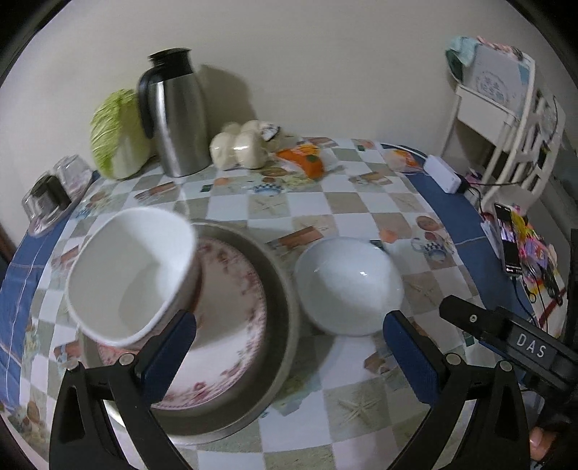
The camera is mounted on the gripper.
what depth is the cabbage at
In cm, please. Reply in plain English. It's roughly 30.9cm from the lens.
Locate the steel jug and estimate the distance from the camera (cm). 177,116, 33.0cm
Find the orange packet. Give the pixel, then the depth in cm. 307,159, 39.3cm
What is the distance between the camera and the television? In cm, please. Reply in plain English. No television in view, so I can't say.
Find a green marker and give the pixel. I can't tell, because I don't see any green marker.
